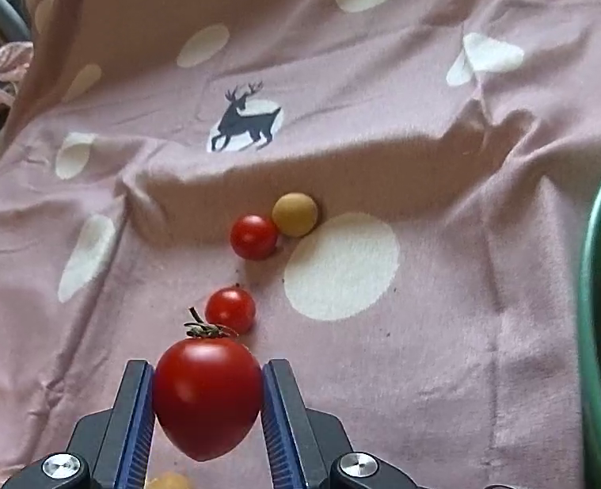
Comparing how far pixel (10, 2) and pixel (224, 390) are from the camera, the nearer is pixel (224, 390).
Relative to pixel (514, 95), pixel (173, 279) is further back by 4.9 cm.
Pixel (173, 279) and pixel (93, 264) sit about 5.6 cm from each other.
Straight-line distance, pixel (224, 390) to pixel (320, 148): 20.2 cm.
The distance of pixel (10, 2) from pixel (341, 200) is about 121.4 cm.
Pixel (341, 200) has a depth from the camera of 29.1 cm.
